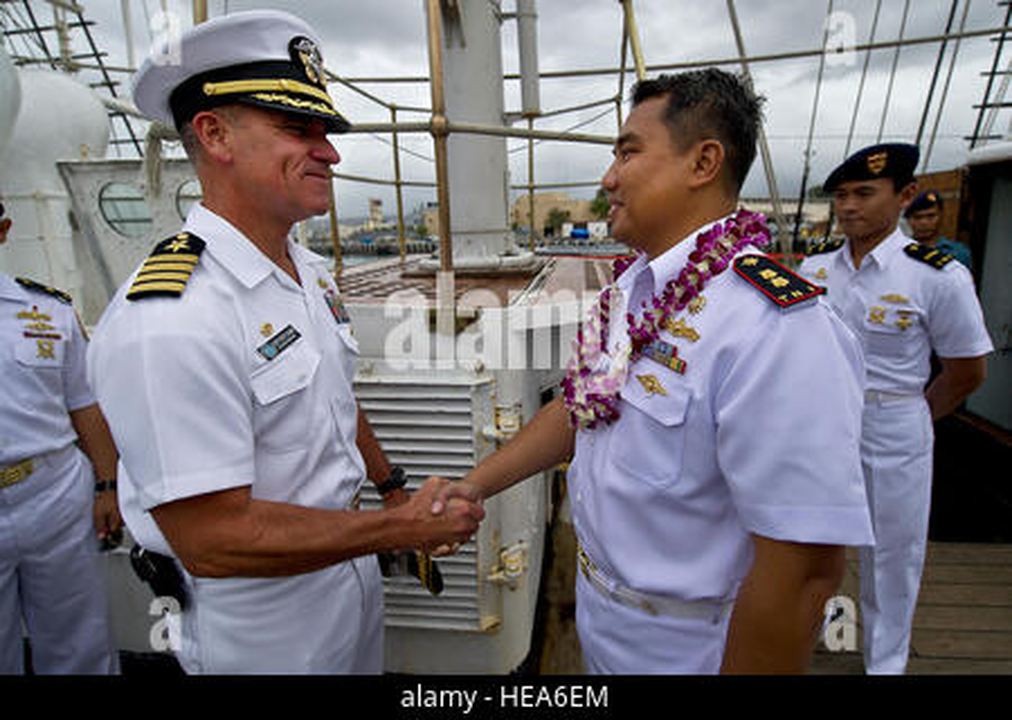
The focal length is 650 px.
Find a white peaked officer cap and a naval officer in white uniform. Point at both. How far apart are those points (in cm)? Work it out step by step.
White peaked officer cap: at (237, 70), depth ≈ 90.2 cm
Naval officer in white uniform: at (253, 376), depth ≈ 87.8 cm
Difference across the image ≈ 42.6 cm
Depth difference = 90.2 - 87.8 = 2.4 cm
Distance = sqrt(difference across the image^2 + depth difference^2) = sqrt(42.6^2 + 2.4^2) = 42.7 cm
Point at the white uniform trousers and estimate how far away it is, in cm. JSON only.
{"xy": [893, 527], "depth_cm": 160.5}
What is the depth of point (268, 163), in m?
0.905
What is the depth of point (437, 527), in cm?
99.0
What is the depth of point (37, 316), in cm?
138.5
